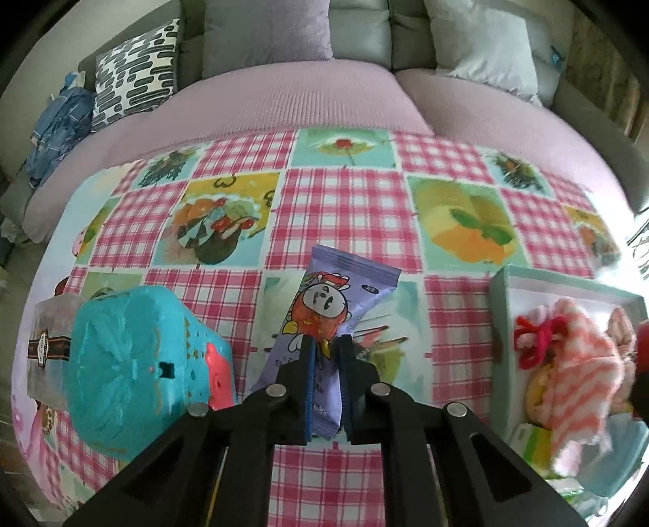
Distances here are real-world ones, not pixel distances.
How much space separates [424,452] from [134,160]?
0.526m

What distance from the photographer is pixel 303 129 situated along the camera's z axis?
0.946 feet

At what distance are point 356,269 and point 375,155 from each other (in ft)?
0.589

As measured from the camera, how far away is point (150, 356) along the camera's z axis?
0.244 ft

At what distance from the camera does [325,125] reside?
1.017 feet

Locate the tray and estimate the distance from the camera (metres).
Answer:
(503, 292), 0.139 metres

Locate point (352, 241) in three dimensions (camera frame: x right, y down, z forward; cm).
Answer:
(2.3, -3.0, 19.7)

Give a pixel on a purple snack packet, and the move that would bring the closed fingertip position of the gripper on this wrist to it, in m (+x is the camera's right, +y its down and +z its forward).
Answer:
[325, 312], offset (0.001, -0.017, -0.001)

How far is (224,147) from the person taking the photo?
28.2 cm

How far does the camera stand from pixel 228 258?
0.647 feet

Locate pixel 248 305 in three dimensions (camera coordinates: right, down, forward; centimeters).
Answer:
(-5.5, 2.0, 17.7)

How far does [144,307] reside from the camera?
8.4 centimetres

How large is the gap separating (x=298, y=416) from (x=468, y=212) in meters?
0.232

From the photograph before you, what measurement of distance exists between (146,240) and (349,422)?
0.842ft

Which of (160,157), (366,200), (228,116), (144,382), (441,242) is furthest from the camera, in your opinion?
(228,116)

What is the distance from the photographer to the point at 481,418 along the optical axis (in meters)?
0.126

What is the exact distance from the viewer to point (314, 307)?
0.439 feet

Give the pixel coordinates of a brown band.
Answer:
(53, 349)

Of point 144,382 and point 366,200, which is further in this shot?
point 366,200

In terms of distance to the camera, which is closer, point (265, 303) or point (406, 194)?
point (265, 303)
